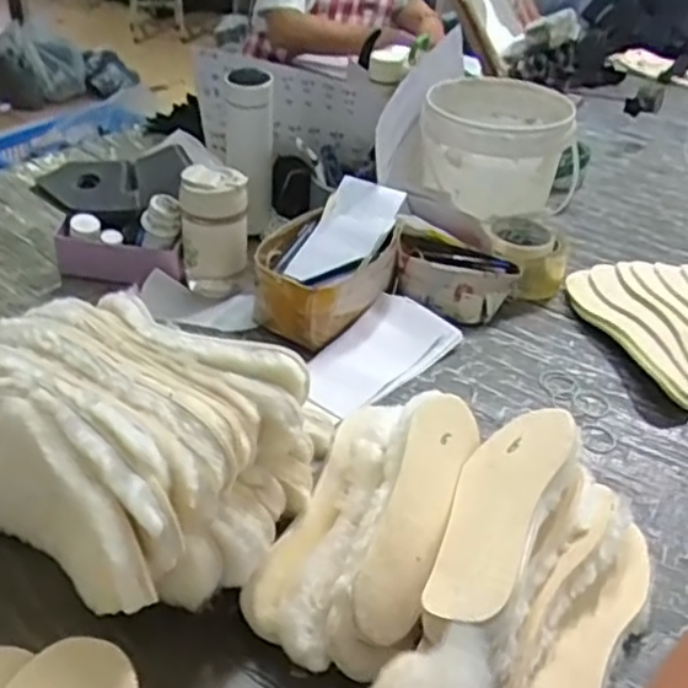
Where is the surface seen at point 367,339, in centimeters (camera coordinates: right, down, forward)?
(2.8, -0.5, 92.2)

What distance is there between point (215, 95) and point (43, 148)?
799 millimetres

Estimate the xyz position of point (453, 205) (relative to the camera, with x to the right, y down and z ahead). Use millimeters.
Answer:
(146, -184, 1036)

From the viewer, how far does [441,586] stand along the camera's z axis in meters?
0.560

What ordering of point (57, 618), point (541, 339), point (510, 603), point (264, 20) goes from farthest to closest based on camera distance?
point (264, 20)
point (541, 339)
point (57, 618)
point (510, 603)

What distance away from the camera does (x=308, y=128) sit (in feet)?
3.609

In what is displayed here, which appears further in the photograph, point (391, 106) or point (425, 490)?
point (391, 106)

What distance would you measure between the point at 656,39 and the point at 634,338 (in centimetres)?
145.6

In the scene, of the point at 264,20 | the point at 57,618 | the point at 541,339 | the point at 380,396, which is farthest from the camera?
the point at 264,20

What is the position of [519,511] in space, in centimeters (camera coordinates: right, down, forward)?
(13.8, 13.3, 61.2)

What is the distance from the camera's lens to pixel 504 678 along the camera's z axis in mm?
542

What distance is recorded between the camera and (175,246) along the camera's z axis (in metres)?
0.958

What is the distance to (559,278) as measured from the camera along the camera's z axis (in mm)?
1048

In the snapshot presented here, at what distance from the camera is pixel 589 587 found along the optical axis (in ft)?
2.018

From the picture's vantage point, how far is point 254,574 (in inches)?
23.42

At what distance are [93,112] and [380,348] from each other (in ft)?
3.939

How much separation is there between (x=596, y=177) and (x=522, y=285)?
0.454 meters

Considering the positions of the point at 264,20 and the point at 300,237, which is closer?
the point at 300,237

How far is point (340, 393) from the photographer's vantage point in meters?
0.866

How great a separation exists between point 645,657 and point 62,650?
1.467ft

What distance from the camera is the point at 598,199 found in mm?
1316

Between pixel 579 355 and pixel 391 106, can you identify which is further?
pixel 391 106

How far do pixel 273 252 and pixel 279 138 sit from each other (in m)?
0.247
